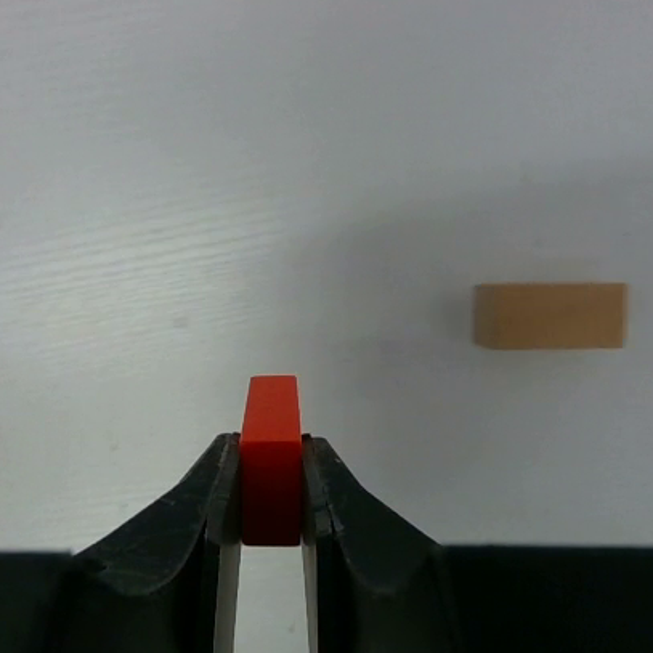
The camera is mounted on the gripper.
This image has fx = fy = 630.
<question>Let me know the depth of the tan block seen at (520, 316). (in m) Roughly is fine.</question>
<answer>0.23 m.</answer>
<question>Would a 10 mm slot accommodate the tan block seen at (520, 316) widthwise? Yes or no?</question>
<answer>No.</answer>
